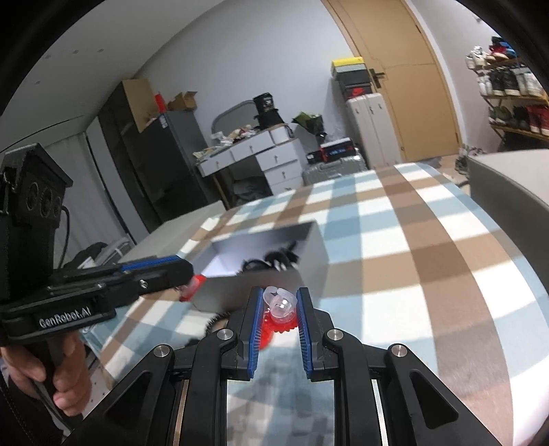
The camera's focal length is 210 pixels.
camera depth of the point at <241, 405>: 14.0 cm
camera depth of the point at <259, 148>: 166.5 cm
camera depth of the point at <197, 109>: 201.0 cm
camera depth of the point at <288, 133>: 166.3 cm
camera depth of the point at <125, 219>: 257.7 cm
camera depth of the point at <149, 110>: 190.0 cm
